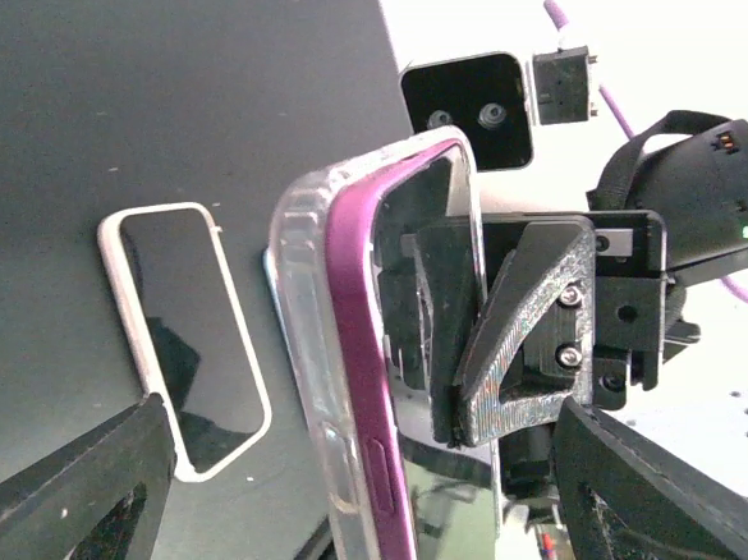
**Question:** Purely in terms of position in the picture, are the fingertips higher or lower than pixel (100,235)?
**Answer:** lower

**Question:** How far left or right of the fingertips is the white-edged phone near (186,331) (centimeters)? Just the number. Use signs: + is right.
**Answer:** -10.0

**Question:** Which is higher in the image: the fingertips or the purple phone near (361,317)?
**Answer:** the purple phone near (361,317)

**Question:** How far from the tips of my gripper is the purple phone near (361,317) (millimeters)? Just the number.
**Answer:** 33

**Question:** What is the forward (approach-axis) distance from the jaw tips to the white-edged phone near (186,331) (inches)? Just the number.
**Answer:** 6.4

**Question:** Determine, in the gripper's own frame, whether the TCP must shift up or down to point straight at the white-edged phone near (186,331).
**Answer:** down

